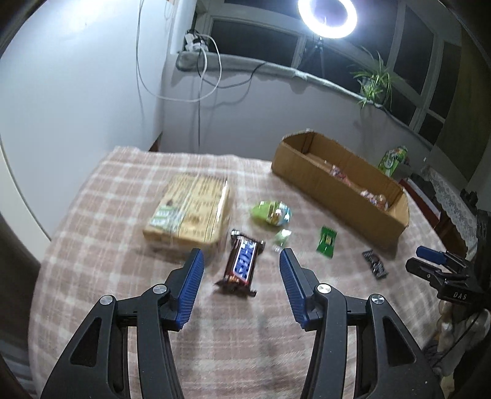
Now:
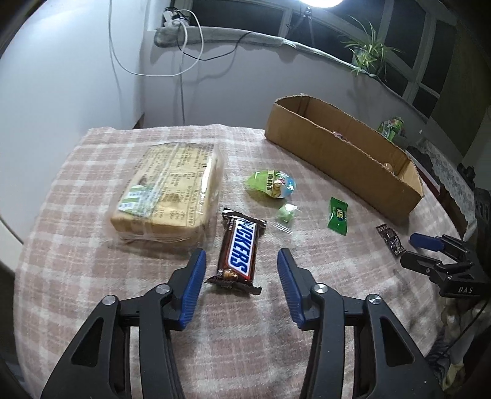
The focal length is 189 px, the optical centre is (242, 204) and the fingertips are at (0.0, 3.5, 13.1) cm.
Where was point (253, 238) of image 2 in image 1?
[253, 255]
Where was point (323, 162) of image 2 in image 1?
[319, 195]
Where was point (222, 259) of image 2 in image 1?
[228, 268]
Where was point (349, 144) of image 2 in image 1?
[341, 181]
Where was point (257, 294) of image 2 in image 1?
[253, 296]
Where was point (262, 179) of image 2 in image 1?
[265, 209]
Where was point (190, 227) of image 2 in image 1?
[207, 243]
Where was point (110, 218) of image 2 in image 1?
[142, 230]
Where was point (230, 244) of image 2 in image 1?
[235, 258]
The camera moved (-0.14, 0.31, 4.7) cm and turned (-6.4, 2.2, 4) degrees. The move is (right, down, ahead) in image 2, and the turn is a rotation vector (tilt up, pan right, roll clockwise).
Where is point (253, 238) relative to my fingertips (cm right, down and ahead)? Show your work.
Same point in image 1: (253, 255)
Lens distortion: small
With the camera's turn undone = (253, 255) rotated by (6.4, -2.2, -4) degrees = (248, 232)
Shift in y = 232 - 238 = -6 px, too small to triangulate
Depth ~ 14.3 cm
Right of the camera = (x - centre x) * depth / focal length = (253 - 242) * 14.3 / 189 = 0.8 cm
Down from the camera = (y - centre y) * depth / focal length = (238 - 204) * 14.3 / 189 = 2.6 cm
Offset = (right, down, depth) - fingertips = (0.8, 2.6, 14.3) - (0.0, 3.5, 13.1) = (0.8, -0.9, 1.2) cm
Between the fingers? maybe
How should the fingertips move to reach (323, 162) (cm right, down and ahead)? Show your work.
Same point in image 1: (319, 195)
Lens distortion: too large to triangulate
Depth ~ 23.9 cm
Right of the camera ~ 11.3 cm
Down from the camera ~ -5.7 cm
Offset = (right, down, depth) - fingertips = (11.3, -5.7, 23.9) - (0.0, 3.5, 13.1) = (11.3, -9.2, 10.8) cm
Between the fingers? no
